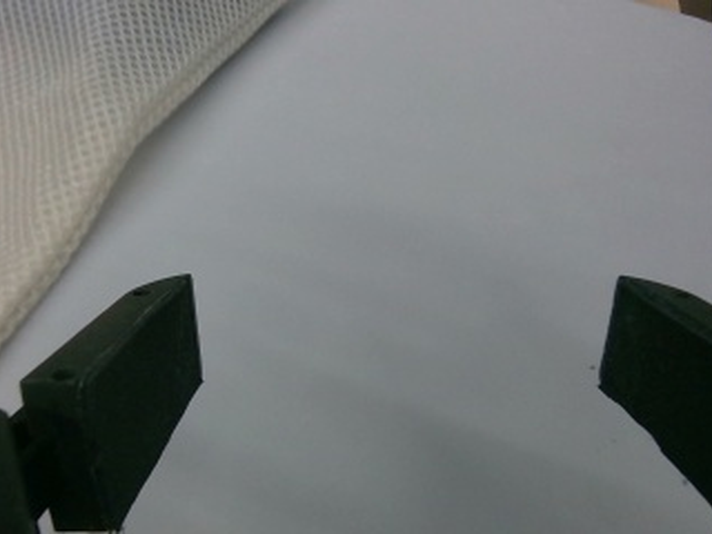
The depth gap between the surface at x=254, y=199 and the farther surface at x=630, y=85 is 7 centimetres.
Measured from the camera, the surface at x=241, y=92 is 21 centimetres away.
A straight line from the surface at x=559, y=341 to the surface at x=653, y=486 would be 4 centimetres long.
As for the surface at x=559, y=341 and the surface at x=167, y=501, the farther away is the surface at x=559, y=341.
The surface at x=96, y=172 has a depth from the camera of 16 centimetres.
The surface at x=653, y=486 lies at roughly 12 centimetres from the camera.
